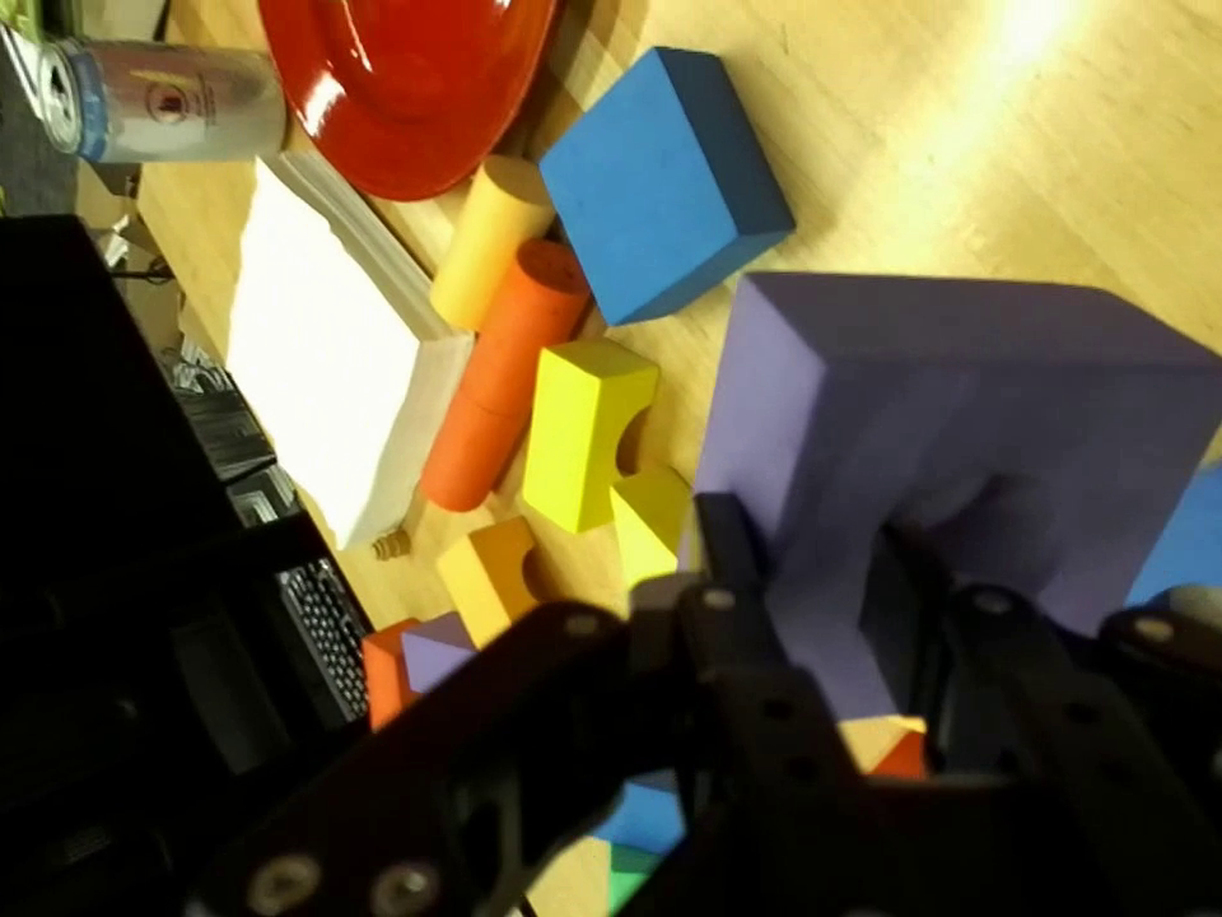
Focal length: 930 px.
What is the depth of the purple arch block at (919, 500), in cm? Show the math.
Real span ≈ 8.4 cm
Edges: (694, 489), (1173, 513)
Span in pixels = √((1173 - 694)² + (513 - 489)²) = 480 px
Depth = focal length · real span / span in pixels = 930 · 8.4 / 480 = 16.3 cm
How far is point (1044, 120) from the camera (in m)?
0.286
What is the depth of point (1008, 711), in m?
0.102
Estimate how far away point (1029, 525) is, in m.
0.160
